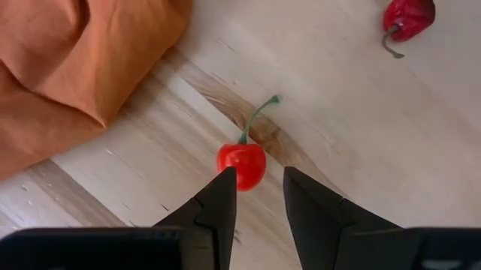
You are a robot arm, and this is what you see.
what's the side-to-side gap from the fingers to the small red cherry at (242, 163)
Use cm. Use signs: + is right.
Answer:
-1.0
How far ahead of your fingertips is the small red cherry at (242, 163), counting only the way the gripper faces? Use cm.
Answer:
1.8
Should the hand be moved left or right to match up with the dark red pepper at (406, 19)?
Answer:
right
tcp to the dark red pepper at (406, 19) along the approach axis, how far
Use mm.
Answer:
39
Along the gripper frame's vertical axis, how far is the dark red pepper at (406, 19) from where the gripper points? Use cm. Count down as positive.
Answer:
-7.0
